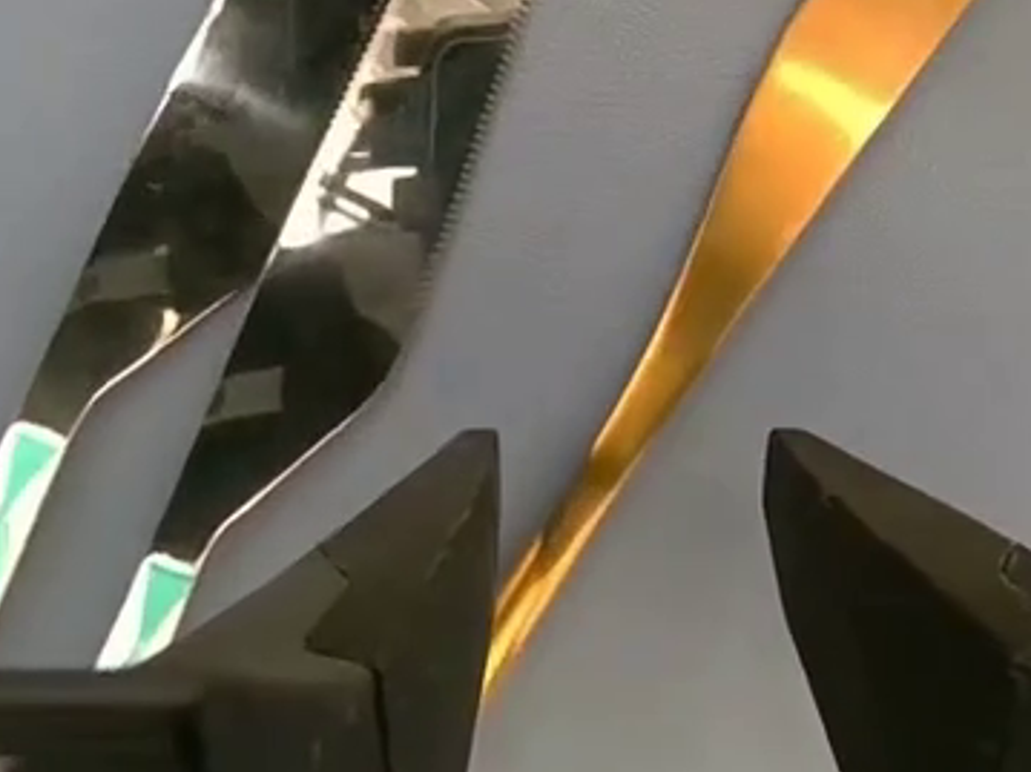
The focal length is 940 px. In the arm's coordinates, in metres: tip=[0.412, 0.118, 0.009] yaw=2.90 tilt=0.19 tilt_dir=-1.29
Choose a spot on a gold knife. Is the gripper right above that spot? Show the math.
Gold knife: pixel (759, 210)
Where the gripper would land: (655, 448)
Offset right in the picture ≈ 0.012 m
Offset up in the picture ≈ 0.030 m
Picture right, in the arm's axes = (cos(yaw), sin(yaw)) = (cos(2.90), sin(2.90)) = (-0.971, 0.239)
Picture up, in the arm's axes = (-sin(yaw), cos(yaw)) = (-0.239, -0.971)
Move = offset right × picture right + offset up × picture up = 0.012 × (-0.971, 0.239) + 0.030 × (-0.239, -0.971) = (-0.019, -0.026) m
Goal = tip + move = (0.412, 0.118) + (-0.019, -0.026) = (0.393, 0.092) m
Distance to move = √((-0.019)² + (-0.026)²) = 0.032 m
Lined up (within 0.02 m)? 0.032 ≥ 0.02, so no
